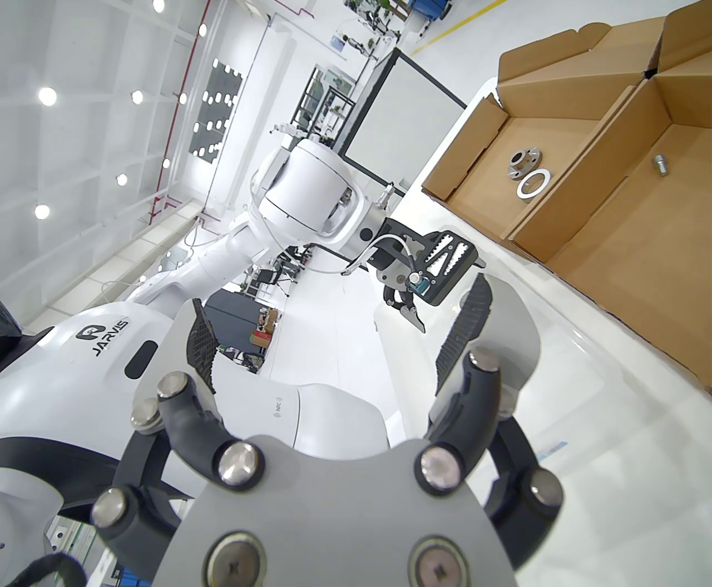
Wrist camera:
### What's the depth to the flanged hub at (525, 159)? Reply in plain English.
It's 0.41 meters away.

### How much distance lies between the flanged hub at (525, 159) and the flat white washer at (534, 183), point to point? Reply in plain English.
Around 0.05 meters.

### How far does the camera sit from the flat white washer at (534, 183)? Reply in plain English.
Its depth is about 0.39 meters.

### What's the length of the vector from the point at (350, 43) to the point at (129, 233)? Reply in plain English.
Roughly 5.99 meters.

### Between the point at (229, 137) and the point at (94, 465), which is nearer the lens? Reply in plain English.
Looks like the point at (94, 465).

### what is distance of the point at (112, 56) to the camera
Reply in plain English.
3.66 meters or so.

